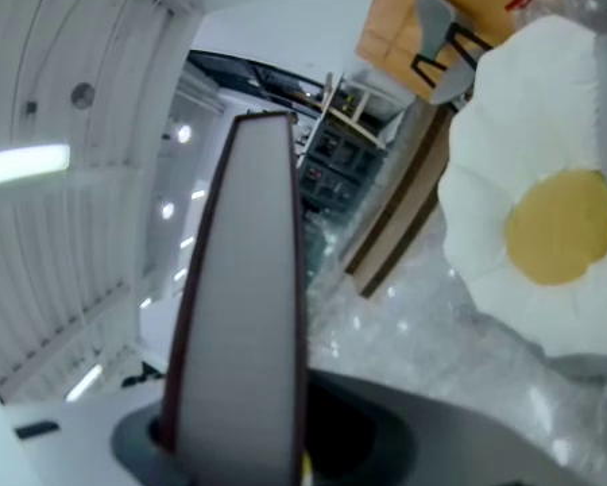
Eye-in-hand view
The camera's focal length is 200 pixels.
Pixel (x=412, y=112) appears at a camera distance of 174cm.
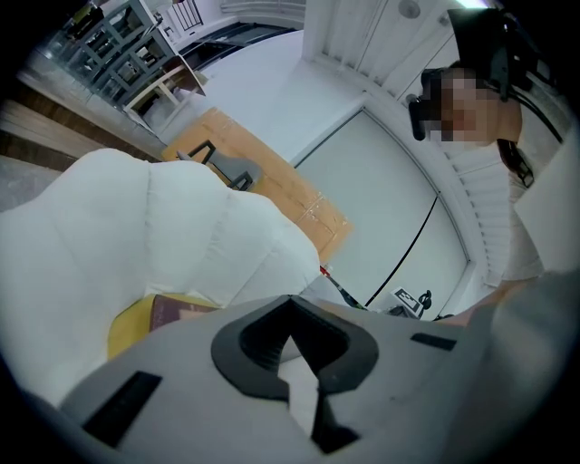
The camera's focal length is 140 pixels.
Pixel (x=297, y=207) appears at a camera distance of 115cm.
